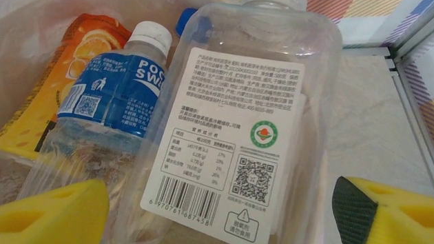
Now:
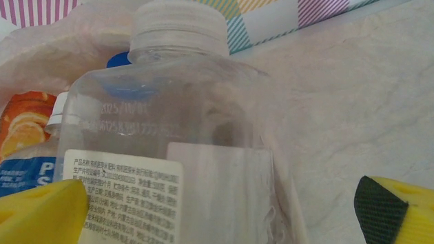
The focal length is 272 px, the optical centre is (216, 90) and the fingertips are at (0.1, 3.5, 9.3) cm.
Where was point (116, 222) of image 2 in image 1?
[234, 96]
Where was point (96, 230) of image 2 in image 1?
[213, 101]
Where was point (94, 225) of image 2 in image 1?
[211, 97]
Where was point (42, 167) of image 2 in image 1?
[140, 62]
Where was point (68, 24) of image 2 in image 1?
out of view
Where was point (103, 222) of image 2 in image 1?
[221, 96]
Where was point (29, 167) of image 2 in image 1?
[129, 60]
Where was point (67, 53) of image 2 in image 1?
out of view
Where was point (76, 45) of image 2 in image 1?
out of view
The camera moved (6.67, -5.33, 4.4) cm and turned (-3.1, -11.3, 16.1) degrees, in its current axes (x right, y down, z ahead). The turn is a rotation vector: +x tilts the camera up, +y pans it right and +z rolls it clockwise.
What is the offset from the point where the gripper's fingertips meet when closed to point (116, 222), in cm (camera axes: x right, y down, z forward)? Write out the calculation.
Same point in image 1: (234, 96)
Lens distortion: small
With the camera's turn undone = (234, 96) rotated by (3.1, 11.3, -16.1) degrees = (288, 68)
Shift in x = 288 - 116 = 172 px
Pixels from centre = 288 - 216 = 72 px
Depth = (focal length * move right - pixels from centre * move ahead) / shift = (272 * 6.67 - 72 * 4.4) / 172 = (1814.24 - 316.8) / 172 = 1497.44 / 172 = 8.7 cm
Right of the camera = (x - centre x) * depth / focal length = (116 - 216) * 8.7 / 272 = -3.2 cm
Down from the camera = (y - centre y) * depth / focal length = (222 - 90) * 8.7 / 272 = 4.2 cm
From the fingertips = (right, down, depth) - fingertips = (-3.2, 4.2, 8.7) - (0.1, 3.5, 9.3) = (-3.3, 0.7, -0.6) cm
Between the fingers? maybe
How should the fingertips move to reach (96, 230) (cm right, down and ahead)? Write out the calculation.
Same point in image 1: (213, 101)
Lens distortion: small
With the camera's turn undone = (213, 101) rotated by (3.1, 11.3, -16.1) degrees = (268, 79)
Shift in x = 268 - 96 = 172 px
Pixels from centre = 268 - 216 = 52 px
Depth = (focal length * move right - pixels from centre * move ahead) / shift = (272 * 6.67 - 52 * 4.4) / 172 = (1814.24 - 228.8) / 172 = 1585.44 / 172 = 9.2 cm
Right of the camera = (x - centre x) * depth / focal length = (96 - 216) * 9.2 / 272 = -4.1 cm
Down from the camera = (y - centre y) * depth / focal length = (230 - 90) * 9.2 / 272 = 4.7 cm
From the fingertips = (right, down, depth) - fingertips = (-4.1, 4.7, 9.2) - (0.1, 3.5, 9.3) = (-4.2, 1.2, -0.1) cm
Between the fingers? maybe
